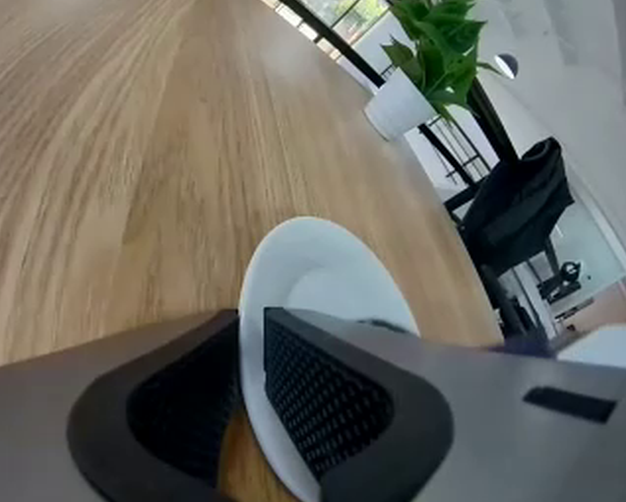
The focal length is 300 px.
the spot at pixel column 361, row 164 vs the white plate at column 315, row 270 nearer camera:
white plate at column 315, row 270
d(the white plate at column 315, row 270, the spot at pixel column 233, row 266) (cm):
5.0
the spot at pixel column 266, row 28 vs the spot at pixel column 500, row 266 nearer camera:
spot at pixel column 266, row 28
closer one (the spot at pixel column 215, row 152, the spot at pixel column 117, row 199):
spot at pixel column 117, row 199
